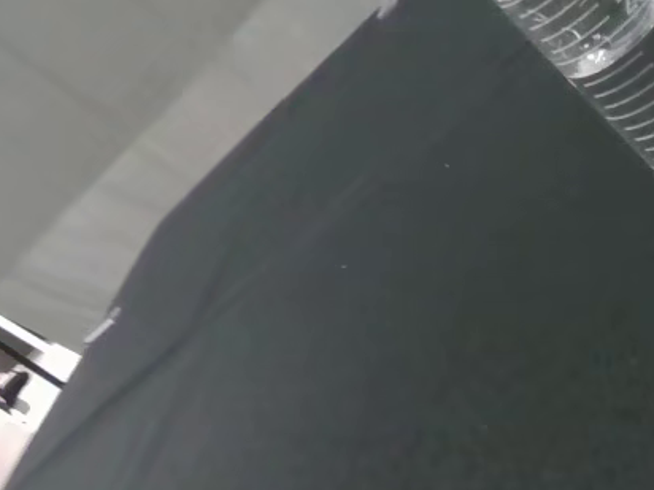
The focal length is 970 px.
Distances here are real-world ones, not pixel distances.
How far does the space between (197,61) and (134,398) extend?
1202 mm

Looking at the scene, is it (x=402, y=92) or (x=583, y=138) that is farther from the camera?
(x=402, y=92)

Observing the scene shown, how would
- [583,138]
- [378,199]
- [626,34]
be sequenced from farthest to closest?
[378,199] → [583,138] → [626,34]

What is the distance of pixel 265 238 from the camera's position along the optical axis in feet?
1.846

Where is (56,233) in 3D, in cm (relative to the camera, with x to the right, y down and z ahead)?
(-53.8, -2.0, 199.2)

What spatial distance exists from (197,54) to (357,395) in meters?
1.426

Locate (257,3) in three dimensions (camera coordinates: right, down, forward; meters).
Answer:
(-0.109, -0.387, 1.601)

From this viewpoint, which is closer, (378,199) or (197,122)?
(378,199)

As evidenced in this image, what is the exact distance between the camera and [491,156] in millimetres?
372

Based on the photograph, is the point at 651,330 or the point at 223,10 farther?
the point at 223,10

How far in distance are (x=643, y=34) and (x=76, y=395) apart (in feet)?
1.950

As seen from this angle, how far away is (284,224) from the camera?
1.811ft

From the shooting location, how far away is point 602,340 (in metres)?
0.232

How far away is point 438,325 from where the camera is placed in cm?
30.9

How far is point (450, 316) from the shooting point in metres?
0.307

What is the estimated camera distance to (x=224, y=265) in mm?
600

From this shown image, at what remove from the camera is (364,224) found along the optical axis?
0.439 meters

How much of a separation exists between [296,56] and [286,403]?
52.22 inches

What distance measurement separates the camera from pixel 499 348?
27.0cm

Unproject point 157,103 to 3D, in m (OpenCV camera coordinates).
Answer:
(-0.296, -0.248, 1.754)

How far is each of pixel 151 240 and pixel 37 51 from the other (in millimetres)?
964

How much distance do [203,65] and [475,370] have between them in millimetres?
1481

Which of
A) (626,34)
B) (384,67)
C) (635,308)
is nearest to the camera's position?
(626,34)
